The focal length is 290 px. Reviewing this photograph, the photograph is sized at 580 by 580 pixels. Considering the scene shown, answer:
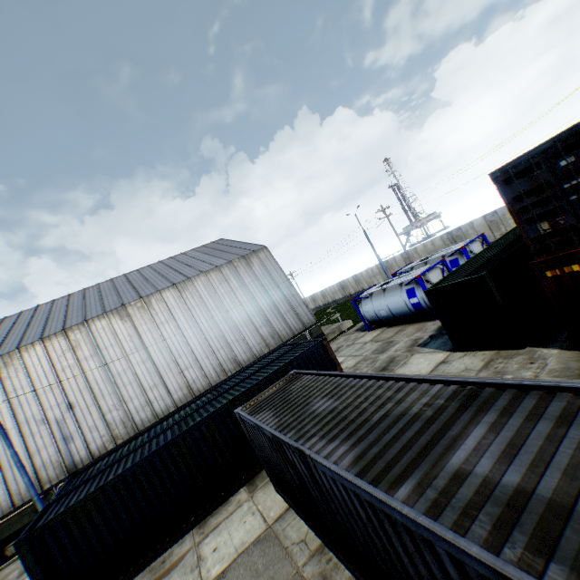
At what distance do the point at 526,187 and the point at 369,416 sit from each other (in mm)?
8025

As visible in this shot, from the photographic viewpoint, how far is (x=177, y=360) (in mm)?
23641

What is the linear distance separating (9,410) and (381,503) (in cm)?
2610

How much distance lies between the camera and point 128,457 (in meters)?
11.7

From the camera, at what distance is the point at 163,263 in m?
35.0

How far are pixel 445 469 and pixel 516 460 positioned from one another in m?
0.72

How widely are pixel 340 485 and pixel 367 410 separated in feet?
5.13

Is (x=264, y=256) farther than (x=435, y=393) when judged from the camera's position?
Yes

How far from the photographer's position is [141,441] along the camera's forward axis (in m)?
13.1

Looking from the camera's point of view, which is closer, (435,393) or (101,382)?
(435,393)

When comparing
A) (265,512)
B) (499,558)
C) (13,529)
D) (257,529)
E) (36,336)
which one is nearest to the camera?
(499,558)

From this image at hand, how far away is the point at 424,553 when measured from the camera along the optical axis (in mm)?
3051

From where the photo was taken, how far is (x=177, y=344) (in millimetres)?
24141

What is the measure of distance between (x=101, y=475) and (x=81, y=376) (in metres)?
13.1

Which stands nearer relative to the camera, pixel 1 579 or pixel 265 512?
pixel 265 512

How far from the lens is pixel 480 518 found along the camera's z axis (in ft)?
8.80

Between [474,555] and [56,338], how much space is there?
90.0ft

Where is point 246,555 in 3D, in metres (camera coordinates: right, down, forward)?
(-1.15, 7.06, 7.73)

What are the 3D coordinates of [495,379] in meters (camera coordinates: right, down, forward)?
(3.06, 1.33, 4.33)

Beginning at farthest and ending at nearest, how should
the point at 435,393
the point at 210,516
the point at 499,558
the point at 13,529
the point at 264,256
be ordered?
1. the point at 264,256
2. the point at 13,529
3. the point at 210,516
4. the point at 435,393
5. the point at 499,558

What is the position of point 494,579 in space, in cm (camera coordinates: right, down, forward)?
(159, 225, 226)

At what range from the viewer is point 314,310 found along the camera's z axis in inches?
2464

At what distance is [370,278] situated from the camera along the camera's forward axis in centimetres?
4500
